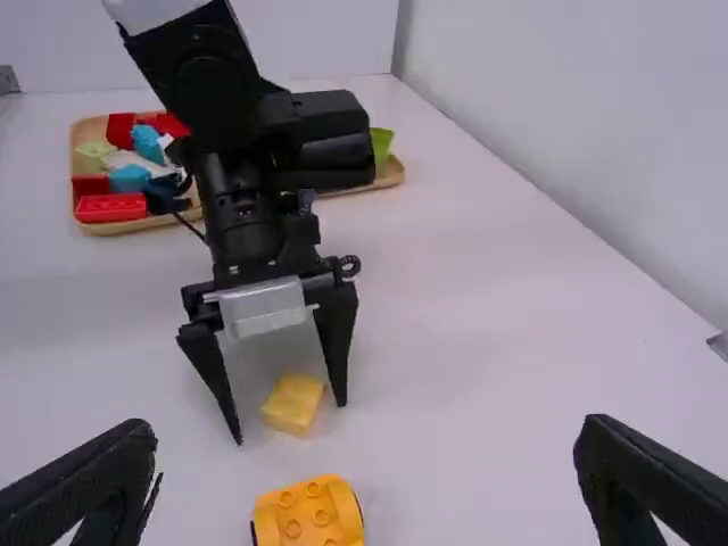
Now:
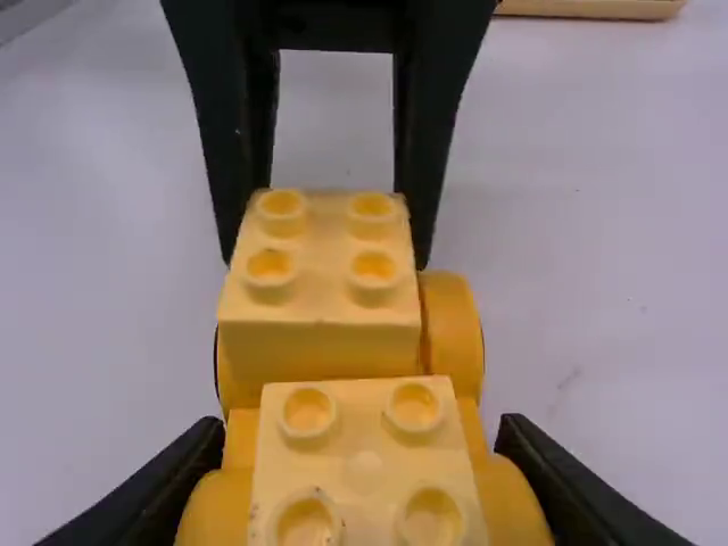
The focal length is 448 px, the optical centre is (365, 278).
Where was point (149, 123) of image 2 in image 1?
[78, 387]
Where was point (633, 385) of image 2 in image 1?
[398, 491]
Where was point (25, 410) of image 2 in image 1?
out of view
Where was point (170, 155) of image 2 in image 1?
[109, 414]
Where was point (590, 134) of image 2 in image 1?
[366, 318]
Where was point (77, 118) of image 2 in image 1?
[16, 399]
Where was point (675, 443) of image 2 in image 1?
[416, 514]
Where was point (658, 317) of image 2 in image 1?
[407, 447]
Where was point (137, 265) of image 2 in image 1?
hidden
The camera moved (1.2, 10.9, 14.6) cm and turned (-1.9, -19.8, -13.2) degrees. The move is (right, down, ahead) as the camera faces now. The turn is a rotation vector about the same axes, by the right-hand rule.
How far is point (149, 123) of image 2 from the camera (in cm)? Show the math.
Same point in image 1: (78, 387)
Lens distortion: small
With the camera's turn undone = (78, 387) rotated by (1.9, 19.8, 13.2) degrees = (250, 315)
Shift in y = 315 - 123 = 192 px
Pixels from centre = 315 - 278 = 37 px
Depth = (focal length * move down - pixels from centre * move ahead) / shift = (448 * 10.9 - 37 * 14.6) / 192 = (4883.2 - 540.2) / 192 = 4343 / 192 = 22.6 cm
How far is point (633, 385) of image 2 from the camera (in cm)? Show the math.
Same point in image 1: (398, 491)
Lens distortion: small
With the camera's turn undone = (398, 491) rotated by (1.9, 19.8, 13.2) degrees = (508, 507)
Shift in x = 508 - 633 = -125 px
Pixels from centre = 508 - 365 = 143 px
Depth = (focal length * move right - pixels from centre * move ahead) / shift = (448 * 1.2 - 143 * 14.6) / (-125) = (537.6 - 2087.8) / (-125) = -1550.2 / (-125) = 12.4 cm
